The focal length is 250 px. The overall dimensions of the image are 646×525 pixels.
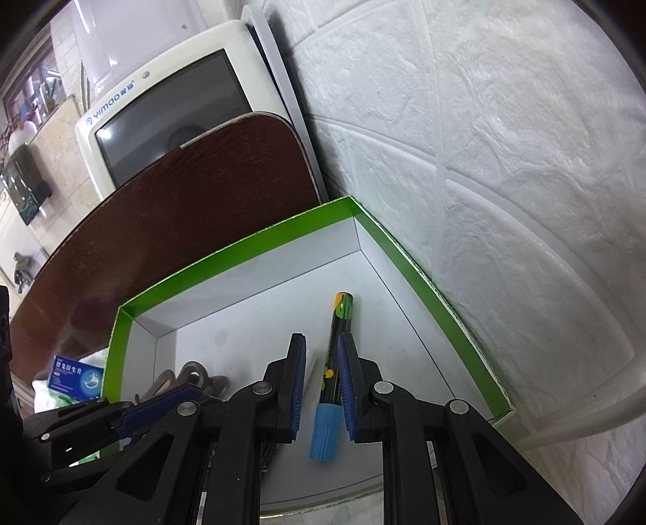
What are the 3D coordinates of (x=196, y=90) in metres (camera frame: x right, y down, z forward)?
(-0.115, -0.170, 0.158)

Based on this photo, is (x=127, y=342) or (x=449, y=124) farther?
(x=127, y=342)

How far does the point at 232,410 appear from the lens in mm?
62

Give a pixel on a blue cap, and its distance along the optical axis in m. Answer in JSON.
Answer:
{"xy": [326, 433], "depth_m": 0.136}

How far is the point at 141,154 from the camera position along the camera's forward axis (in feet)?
0.560

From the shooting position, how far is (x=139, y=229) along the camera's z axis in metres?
0.175

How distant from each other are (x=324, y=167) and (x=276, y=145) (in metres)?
0.082

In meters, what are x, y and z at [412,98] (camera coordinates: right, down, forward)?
(0.035, -0.069, 0.074)

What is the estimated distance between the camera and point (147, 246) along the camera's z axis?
0.614 ft

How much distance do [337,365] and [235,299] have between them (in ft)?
0.440

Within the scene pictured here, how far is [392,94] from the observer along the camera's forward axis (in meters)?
0.084

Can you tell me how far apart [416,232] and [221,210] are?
0.506 feet

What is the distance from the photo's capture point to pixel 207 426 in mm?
58

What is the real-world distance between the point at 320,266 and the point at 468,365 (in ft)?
0.567

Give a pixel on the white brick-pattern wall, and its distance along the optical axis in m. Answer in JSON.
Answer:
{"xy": [505, 182], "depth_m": 0.055}

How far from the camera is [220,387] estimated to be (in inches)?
7.19

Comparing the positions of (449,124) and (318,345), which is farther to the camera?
(318,345)

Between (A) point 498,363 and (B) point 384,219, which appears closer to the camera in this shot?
(A) point 498,363

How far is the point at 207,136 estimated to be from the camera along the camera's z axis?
152mm

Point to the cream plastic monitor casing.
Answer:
(155,78)
